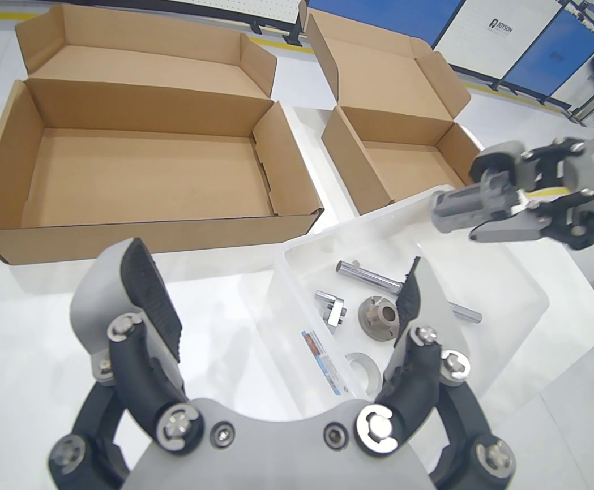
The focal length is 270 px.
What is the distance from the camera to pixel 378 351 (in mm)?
335

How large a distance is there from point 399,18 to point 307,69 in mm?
972

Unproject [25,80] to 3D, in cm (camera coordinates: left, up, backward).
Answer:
(31.6, 19.4, -26.4)

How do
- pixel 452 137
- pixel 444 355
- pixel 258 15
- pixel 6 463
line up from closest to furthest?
1. pixel 444 355
2. pixel 6 463
3. pixel 452 137
4. pixel 258 15

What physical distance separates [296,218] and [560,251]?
0.642 meters

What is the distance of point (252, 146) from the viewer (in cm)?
44.3

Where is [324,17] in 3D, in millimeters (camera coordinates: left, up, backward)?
(-56, 452, -530)

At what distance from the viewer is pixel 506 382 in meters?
0.368

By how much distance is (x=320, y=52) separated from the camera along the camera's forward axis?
1.617ft

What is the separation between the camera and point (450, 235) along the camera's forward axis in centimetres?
40.8

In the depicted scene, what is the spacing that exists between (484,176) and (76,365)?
0.405 m

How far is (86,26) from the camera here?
1.246ft

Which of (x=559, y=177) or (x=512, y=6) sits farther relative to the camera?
(x=512, y=6)

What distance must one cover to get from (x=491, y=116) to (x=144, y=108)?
305.7 centimetres

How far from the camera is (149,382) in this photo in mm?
68

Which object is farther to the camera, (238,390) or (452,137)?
(452,137)

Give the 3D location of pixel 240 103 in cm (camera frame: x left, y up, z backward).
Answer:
(8.4, 21.4, -39.8)

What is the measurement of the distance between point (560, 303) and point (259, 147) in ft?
1.957

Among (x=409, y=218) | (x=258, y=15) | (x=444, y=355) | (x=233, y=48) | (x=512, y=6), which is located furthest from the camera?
(x=512, y=6)

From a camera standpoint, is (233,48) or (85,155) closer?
(85,155)

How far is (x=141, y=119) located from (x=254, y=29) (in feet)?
6.285

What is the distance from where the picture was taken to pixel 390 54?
62.5 cm

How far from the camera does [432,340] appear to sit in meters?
0.084
